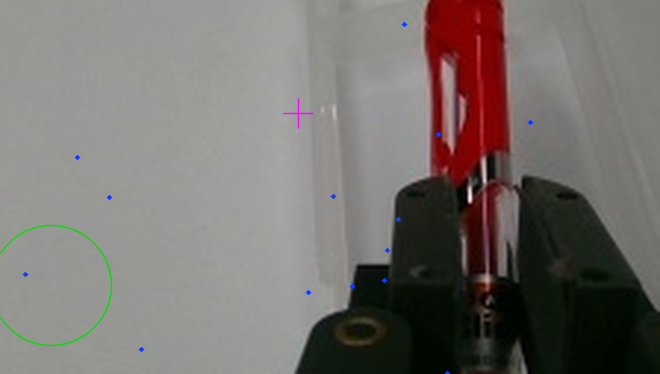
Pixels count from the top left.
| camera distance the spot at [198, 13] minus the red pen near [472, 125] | 4.8 in. |
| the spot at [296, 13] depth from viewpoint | 8.2 in. |
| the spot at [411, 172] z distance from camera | 6.7 in. |
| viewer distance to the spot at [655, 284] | 5.4 in. |
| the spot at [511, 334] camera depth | 3.3 in. |
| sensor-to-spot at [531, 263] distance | 3.2 in. |
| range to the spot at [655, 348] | 2.4 in. |
